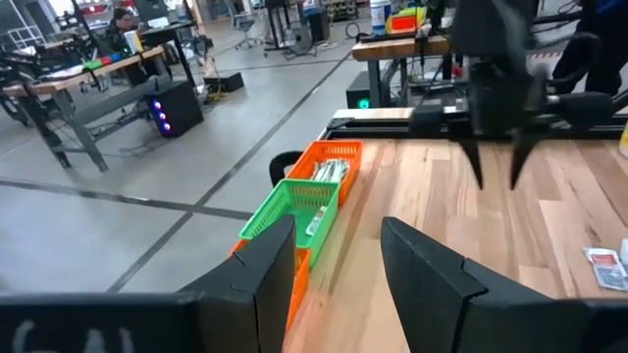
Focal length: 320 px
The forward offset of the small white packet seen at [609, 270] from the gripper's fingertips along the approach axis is 21.8 cm.
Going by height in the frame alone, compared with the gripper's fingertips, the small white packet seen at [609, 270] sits lower.
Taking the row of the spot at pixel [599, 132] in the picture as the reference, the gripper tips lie below it.
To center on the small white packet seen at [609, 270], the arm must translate right.
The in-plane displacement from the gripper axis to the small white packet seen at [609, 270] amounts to 33.7 cm right and 17.3 cm down.
